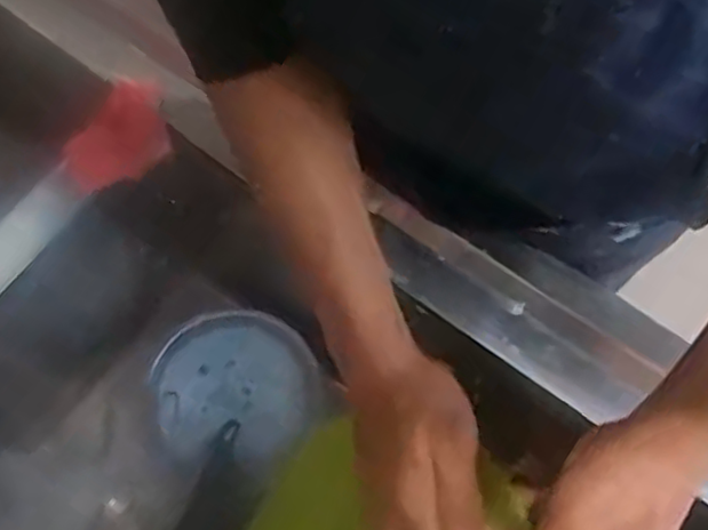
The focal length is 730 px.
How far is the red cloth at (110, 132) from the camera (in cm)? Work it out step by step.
Edge pixels: (156, 88), (75, 189)
True size ≈ 9.7 cm
Size in pixels = √((156 - 75)² + (189 - 88)²) = 129 px
Distance = focal length · true size / size in pixels = 730 · 9.7 / 129 = 54.9 cm
